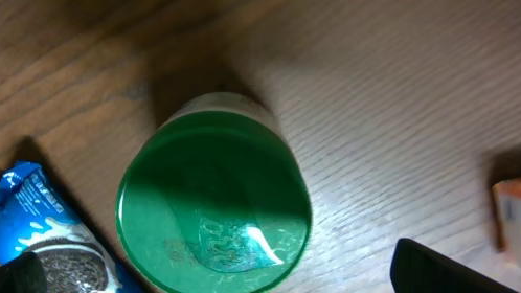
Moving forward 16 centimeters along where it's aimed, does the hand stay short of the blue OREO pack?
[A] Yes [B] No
B
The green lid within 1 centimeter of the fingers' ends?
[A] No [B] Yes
A
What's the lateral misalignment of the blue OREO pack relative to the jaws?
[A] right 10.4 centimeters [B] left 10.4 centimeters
B
